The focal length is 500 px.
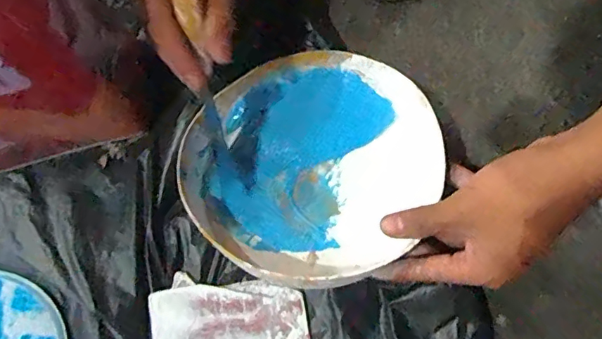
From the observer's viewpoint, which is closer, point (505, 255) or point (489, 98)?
point (505, 255)

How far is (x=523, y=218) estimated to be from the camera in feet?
0.97

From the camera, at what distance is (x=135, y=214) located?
1.425 ft

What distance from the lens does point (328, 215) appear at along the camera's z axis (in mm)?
407

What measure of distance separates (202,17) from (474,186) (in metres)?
0.21

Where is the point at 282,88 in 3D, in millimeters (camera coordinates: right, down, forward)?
(-17, -73, 452)

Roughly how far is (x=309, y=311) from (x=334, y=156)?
133 mm

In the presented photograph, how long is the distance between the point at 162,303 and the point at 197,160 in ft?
0.40

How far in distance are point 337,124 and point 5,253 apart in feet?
1.02

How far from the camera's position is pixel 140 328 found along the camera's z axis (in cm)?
41.9

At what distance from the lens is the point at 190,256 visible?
17.12 inches

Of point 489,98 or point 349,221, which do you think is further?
point 489,98

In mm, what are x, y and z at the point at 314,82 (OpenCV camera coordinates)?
(12, -78, 452)

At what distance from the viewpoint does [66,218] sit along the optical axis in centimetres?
44.2

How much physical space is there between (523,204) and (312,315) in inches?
8.10

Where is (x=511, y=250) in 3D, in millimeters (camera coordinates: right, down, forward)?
(127, 49, 303)

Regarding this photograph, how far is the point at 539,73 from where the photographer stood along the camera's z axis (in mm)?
480

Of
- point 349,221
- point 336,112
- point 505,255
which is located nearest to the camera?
point 505,255

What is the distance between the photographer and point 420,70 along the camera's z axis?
0.48 m

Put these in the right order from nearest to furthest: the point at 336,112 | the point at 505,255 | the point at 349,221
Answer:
the point at 505,255 → the point at 349,221 → the point at 336,112

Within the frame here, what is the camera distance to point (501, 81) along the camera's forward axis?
0.48 metres

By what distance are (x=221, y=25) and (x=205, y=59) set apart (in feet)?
0.09

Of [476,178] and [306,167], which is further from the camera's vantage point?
[306,167]
